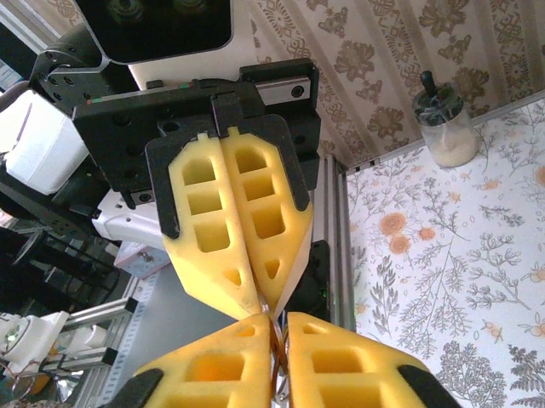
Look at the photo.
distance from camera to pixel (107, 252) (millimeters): 3128
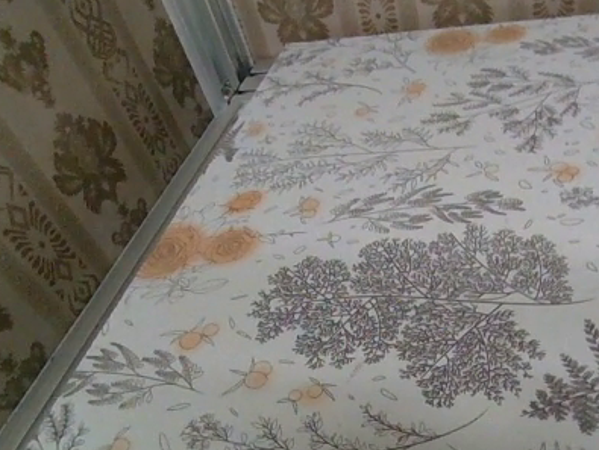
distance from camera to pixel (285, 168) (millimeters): 393
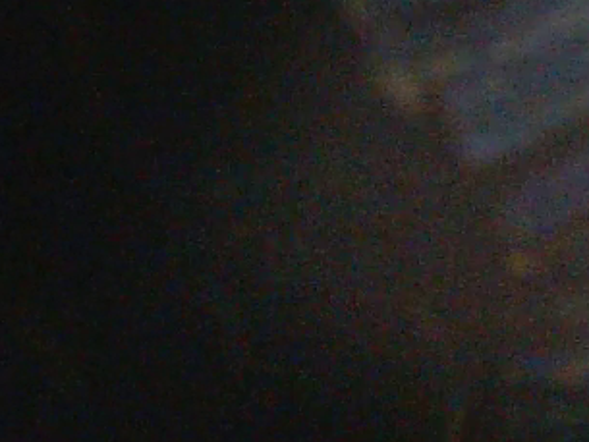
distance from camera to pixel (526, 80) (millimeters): 45
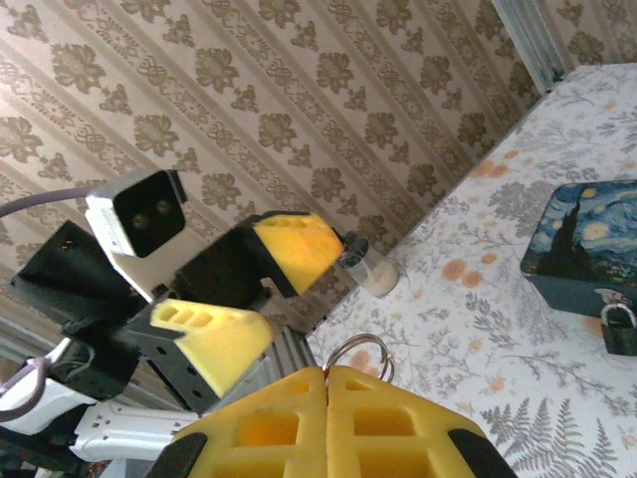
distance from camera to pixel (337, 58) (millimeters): 658
